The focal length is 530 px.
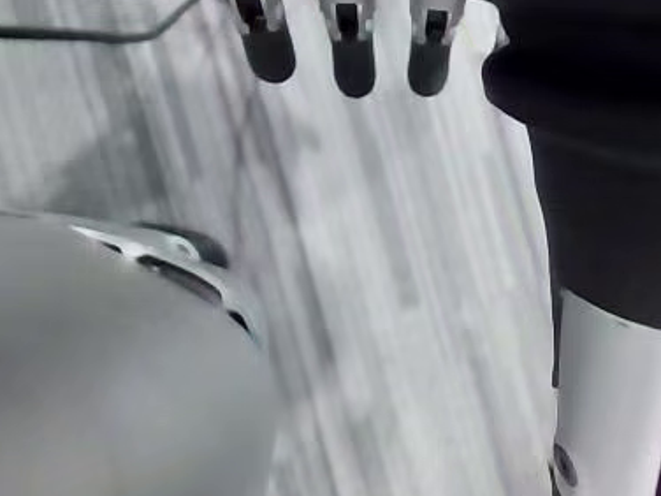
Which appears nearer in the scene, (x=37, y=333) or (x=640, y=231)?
(x=640, y=231)

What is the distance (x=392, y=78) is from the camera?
0.702 m

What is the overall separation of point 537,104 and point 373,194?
0.640 m

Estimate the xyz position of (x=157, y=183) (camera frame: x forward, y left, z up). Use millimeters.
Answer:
(624, 192, 75)

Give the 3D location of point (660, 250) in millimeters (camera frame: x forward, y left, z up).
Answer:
(60, -40, 0)

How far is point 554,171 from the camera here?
68mm

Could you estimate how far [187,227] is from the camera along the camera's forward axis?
63.3cm

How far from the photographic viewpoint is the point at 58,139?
0.597m

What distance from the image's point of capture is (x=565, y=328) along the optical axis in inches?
3.14

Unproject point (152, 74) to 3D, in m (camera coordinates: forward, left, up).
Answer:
(0.619, 0.200, 0.199)

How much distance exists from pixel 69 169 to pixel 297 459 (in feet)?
1.373

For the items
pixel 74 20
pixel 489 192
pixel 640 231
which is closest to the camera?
pixel 640 231

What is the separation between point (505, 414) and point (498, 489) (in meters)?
0.097

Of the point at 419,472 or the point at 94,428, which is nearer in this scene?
the point at 94,428

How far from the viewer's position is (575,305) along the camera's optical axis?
2.94 inches

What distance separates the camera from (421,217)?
2.351 ft

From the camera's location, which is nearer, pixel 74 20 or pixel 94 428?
pixel 94 428

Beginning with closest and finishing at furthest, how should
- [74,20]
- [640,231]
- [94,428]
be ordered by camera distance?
[640,231]
[94,428]
[74,20]

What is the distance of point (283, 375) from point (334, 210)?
0.211 metres

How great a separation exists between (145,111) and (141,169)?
6.6 centimetres

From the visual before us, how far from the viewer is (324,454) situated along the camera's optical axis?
2.215ft

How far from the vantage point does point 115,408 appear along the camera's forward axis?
0.610 ft
